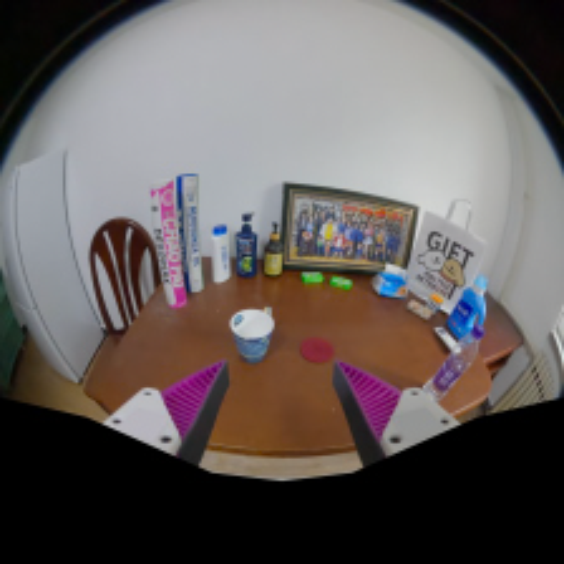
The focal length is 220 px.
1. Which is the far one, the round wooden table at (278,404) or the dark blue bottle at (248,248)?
Between the round wooden table at (278,404) and the dark blue bottle at (248,248), the object deeper in the scene is the dark blue bottle.
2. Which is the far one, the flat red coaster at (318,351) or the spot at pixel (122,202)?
Between the flat red coaster at (318,351) and the spot at pixel (122,202), the object deeper in the scene is the spot at pixel (122,202).
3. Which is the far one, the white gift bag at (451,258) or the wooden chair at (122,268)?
Between the white gift bag at (451,258) and the wooden chair at (122,268), the object deeper in the scene is the wooden chair.
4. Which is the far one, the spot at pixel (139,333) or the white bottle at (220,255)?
Between the spot at pixel (139,333) and the white bottle at (220,255), the object deeper in the scene is the white bottle at (220,255).
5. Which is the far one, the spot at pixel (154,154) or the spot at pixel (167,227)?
Between the spot at pixel (154,154) and the spot at pixel (167,227), the object deeper in the scene is the spot at pixel (154,154).
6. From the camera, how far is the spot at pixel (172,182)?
The spot at pixel (172,182) has a depth from the camera of 18.5 in.
